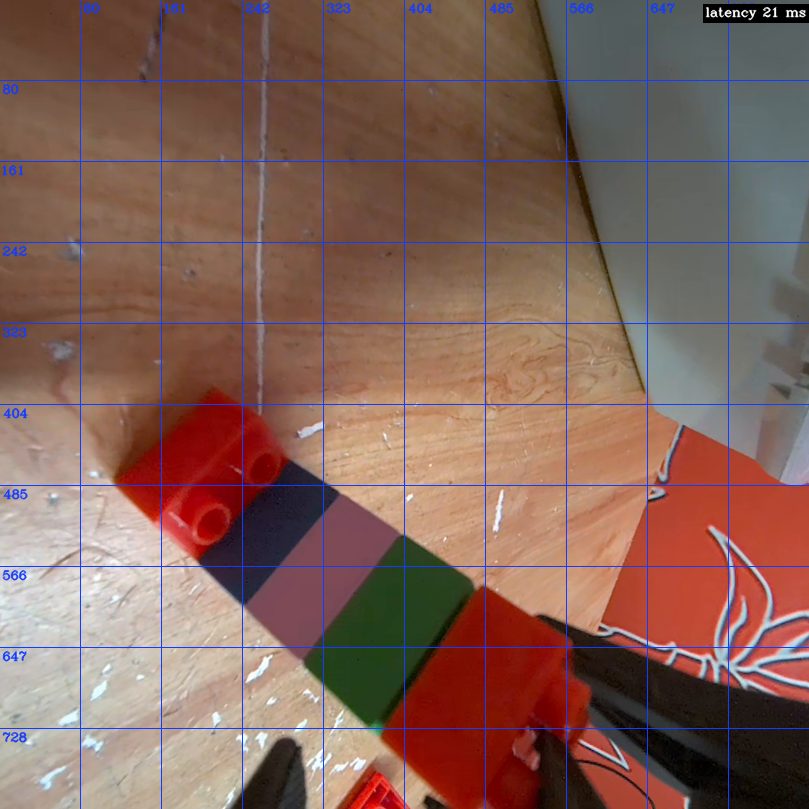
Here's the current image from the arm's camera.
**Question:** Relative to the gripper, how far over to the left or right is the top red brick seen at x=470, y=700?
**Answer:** 0.4 in right

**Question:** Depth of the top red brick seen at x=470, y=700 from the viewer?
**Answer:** about 3.7 in

